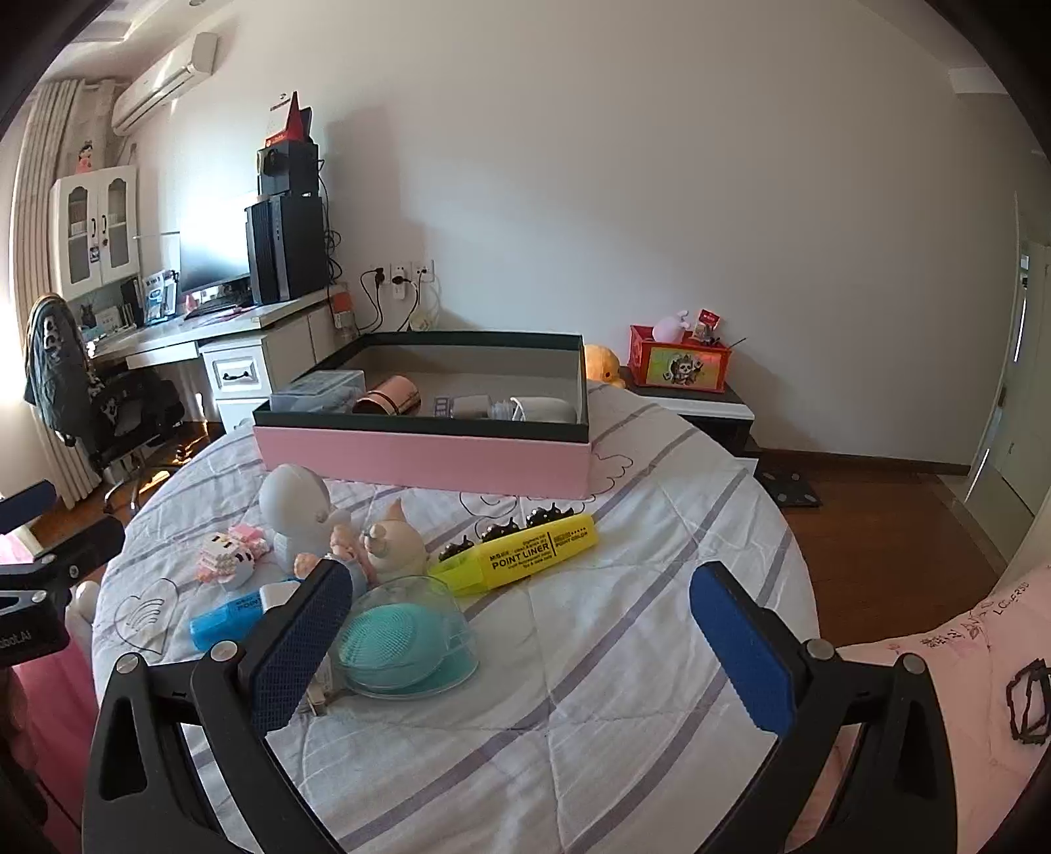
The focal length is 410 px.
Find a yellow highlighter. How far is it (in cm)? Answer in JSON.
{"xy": [516, 556], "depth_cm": 22.0}
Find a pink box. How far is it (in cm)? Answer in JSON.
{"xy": [479, 454], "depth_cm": 27.9}
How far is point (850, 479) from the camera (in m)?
1.48
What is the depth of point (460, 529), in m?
0.26
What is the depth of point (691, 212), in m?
1.16
